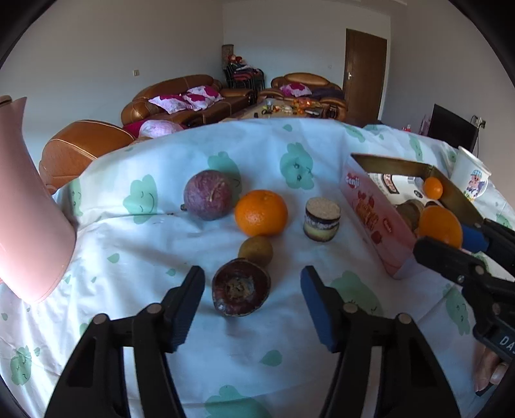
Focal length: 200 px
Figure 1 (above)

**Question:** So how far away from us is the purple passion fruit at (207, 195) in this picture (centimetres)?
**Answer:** 16.8

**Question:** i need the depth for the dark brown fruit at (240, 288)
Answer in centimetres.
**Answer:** 12.0

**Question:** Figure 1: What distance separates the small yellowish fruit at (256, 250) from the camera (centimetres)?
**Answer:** 14.7

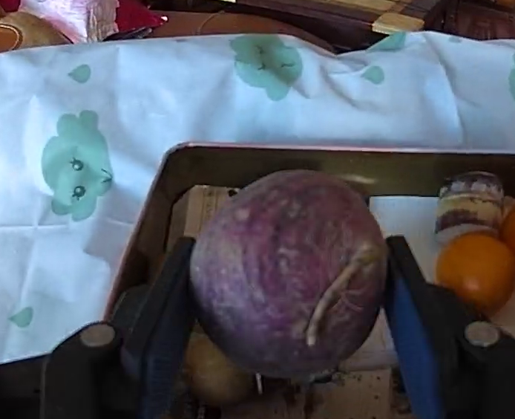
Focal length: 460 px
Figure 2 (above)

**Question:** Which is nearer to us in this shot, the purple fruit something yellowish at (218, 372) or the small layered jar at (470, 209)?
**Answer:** purple fruit something yellowish

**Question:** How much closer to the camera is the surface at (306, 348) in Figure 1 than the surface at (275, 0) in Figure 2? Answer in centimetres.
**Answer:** 132.7

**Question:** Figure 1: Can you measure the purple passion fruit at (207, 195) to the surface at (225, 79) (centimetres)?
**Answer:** 452.5

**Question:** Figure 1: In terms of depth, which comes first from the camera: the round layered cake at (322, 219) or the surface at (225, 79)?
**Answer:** round layered cake at (322, 219)

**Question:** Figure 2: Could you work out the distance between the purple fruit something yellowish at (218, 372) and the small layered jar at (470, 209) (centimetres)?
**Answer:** 13.2

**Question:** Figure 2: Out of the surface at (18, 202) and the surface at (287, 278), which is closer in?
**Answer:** surface at (287, 278)

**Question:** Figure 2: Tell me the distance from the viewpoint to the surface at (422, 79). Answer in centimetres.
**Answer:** 24.4

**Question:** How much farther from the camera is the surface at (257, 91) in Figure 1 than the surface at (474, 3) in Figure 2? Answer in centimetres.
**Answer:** 53.7

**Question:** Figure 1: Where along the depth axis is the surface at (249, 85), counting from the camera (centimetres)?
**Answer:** 320.8

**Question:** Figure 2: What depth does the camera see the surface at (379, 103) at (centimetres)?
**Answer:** 23.8

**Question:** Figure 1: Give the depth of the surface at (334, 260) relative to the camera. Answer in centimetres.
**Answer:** 16.0

